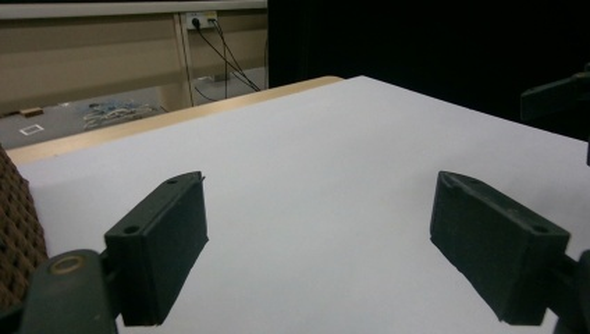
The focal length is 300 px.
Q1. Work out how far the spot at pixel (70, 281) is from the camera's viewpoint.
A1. ~55 millimetres.

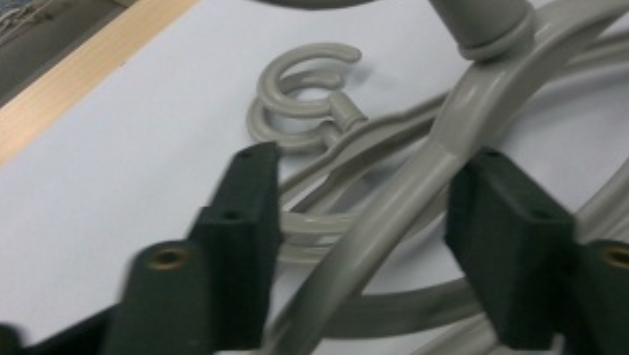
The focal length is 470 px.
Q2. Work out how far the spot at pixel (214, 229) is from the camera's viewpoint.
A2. ~75 millimetres.

